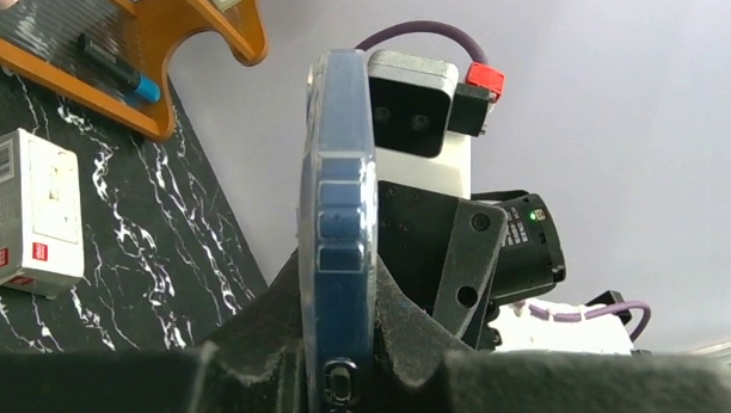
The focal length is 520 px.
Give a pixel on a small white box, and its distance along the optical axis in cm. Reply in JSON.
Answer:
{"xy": [35, 213], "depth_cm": 35.8}

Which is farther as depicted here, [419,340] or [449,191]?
[449,191]

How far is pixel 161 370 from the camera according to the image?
34 millimetres

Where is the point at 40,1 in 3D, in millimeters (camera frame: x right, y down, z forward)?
(-304, -191, 463)

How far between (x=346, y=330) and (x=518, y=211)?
0.24 m

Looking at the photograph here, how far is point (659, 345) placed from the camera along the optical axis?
0.78 meters

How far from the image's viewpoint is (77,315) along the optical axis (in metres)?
0.41

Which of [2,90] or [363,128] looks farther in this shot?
[2,90]

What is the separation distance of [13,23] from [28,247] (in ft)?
0.70

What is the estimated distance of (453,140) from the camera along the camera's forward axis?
249mm

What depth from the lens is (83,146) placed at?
0.48 m

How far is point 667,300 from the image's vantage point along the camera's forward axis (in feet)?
2.51

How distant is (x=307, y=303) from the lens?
0.08 meters

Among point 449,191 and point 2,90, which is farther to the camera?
point 2,90

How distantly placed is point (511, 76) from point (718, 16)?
25.5 centimetres

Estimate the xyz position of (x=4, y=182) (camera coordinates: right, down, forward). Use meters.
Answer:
(-0.262, -0.018, 0.361)

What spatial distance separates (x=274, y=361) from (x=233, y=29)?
1.709ft

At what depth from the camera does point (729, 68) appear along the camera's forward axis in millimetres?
662
